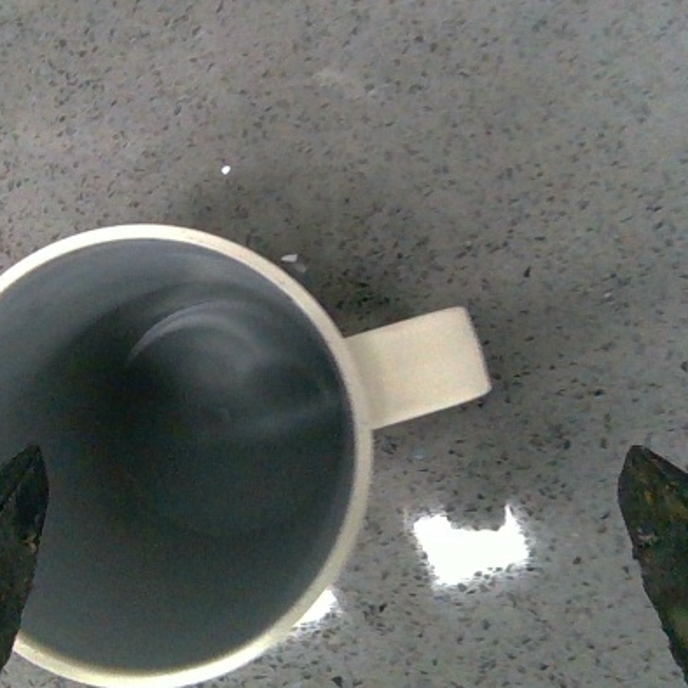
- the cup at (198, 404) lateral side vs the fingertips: left
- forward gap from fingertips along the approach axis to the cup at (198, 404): 4 inches
